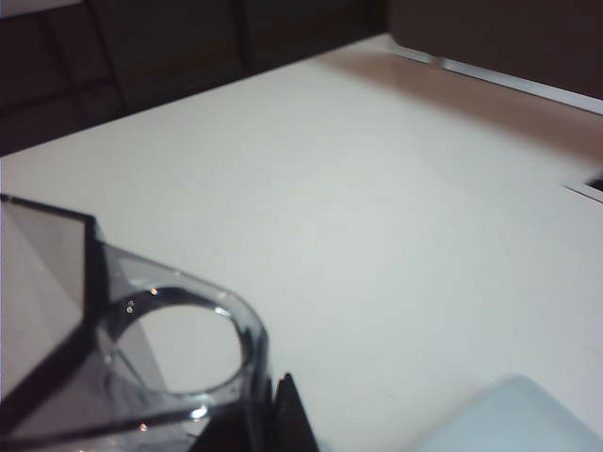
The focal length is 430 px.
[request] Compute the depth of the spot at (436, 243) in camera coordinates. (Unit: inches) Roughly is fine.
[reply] The spot at (436, 243) sits about 14 inches away.
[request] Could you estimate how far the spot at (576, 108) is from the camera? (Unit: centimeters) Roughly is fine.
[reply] Close to 51 centimeters.
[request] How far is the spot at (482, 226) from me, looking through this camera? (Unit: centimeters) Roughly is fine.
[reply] Somewhere near 37 centimeters.
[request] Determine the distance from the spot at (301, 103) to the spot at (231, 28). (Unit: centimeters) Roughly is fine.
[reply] It comes to 124 centimeters.
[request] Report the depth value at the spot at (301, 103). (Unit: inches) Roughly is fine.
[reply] I'd estimate 24 inches.
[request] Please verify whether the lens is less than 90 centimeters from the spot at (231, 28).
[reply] Nope
